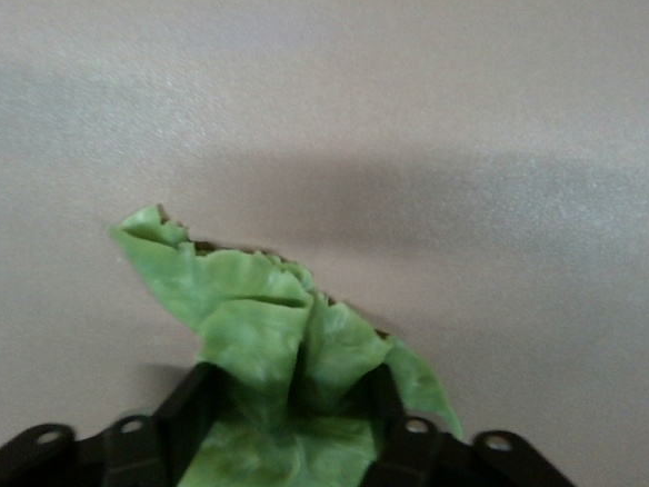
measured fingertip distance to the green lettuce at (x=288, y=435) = 0.023 m
